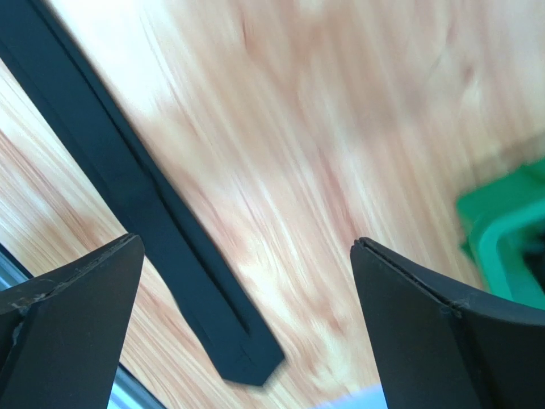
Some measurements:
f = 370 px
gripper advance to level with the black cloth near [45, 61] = 13.9 centimetres
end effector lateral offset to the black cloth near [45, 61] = left: 13.1 centimetres
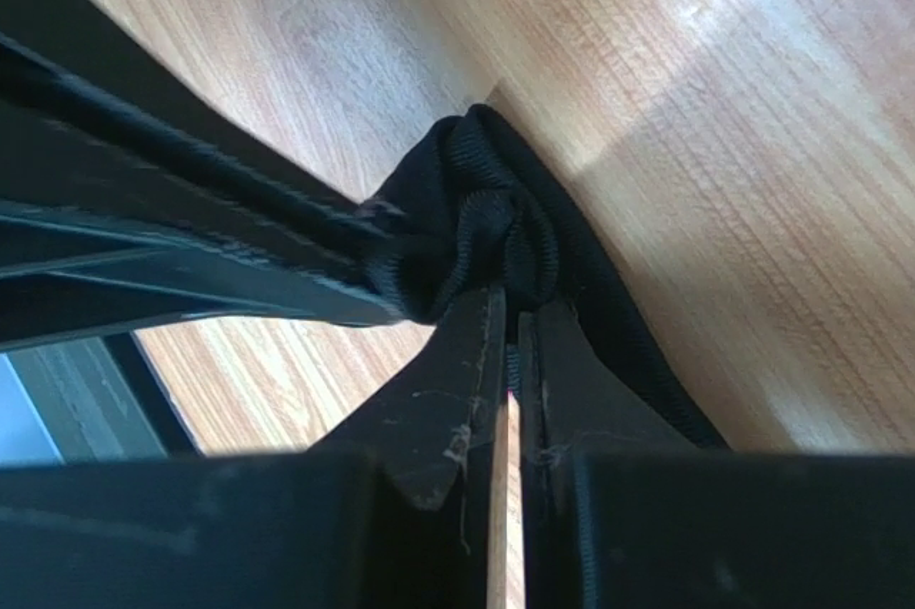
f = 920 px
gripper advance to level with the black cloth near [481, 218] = 0.5 centimetres
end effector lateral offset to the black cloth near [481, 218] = left: 0.6 centimetres
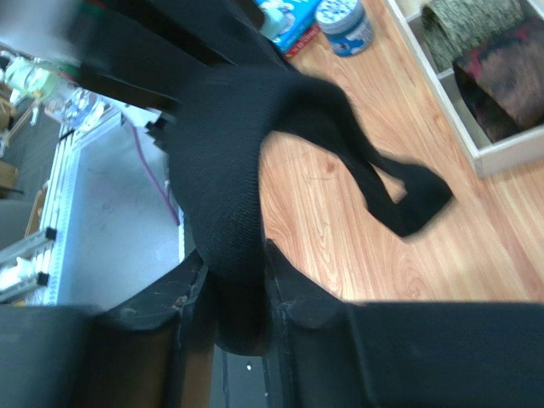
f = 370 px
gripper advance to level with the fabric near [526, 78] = 21.0 centimetres
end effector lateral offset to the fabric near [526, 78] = right: 25.7 centimetres
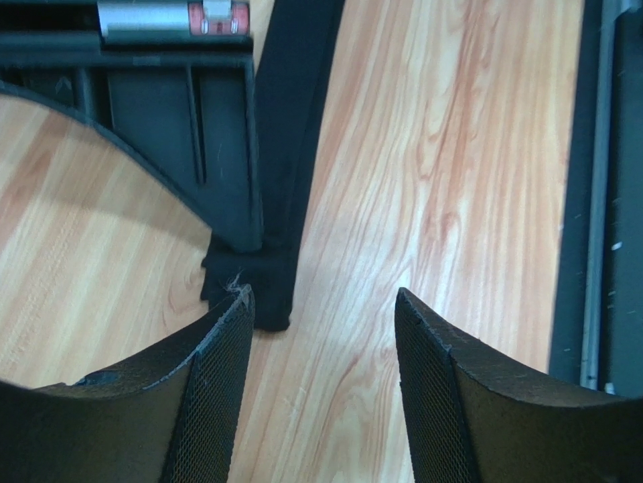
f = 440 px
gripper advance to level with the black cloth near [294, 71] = 14.8 centimetres
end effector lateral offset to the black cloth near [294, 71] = left: 1.8 centimetres
